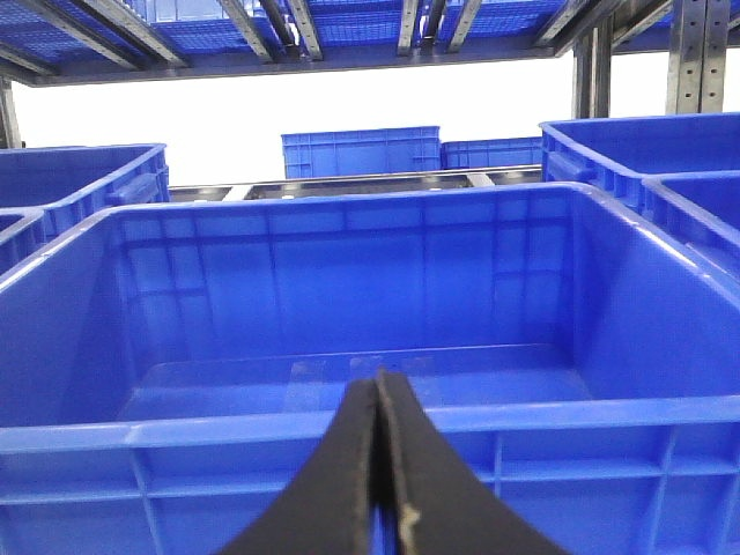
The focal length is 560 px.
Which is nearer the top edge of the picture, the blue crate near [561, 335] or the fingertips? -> The blue crate near [561, 335]
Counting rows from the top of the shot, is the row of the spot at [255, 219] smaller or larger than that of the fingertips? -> Smaller
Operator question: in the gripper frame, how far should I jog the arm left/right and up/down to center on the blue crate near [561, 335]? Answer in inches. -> Right by 7.0 in; down by 6.9 in
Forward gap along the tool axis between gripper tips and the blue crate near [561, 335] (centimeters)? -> 37.1 cm
